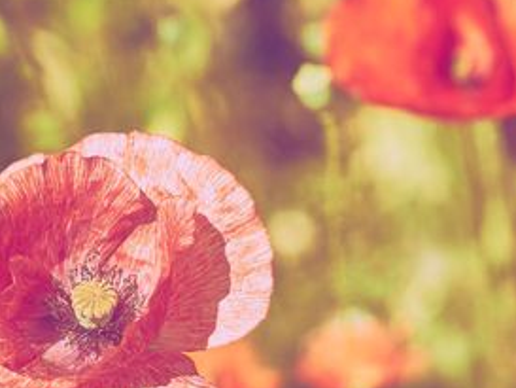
Query: How far from the camera would you say the green stem located at (335, 205) is? No need to be exact.
Result: Approximately 0.59 m.
Query: please estimate depth for the red poppy flower located at (452, 31)
No need to be exact.
Result: Approximately 0.66 m.
Query: How far away from the viewer does the spot at (137, 354) sit? No need to be exact.
Result: Approximately 0.45 m.
Query: Report the depth value at the spot at (59, 167). No need to be exact.
Result: Approximately 0.46 m.
